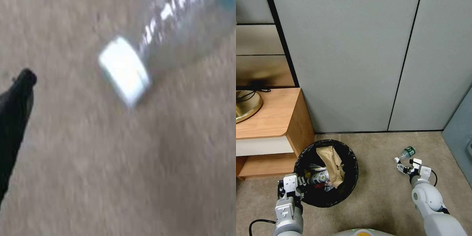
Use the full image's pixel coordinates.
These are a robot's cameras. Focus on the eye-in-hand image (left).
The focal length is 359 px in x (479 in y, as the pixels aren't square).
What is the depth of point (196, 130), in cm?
22.7
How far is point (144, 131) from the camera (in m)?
0.23
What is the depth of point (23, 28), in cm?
27.6
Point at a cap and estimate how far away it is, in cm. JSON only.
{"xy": [123, 71], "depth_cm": 21.7}
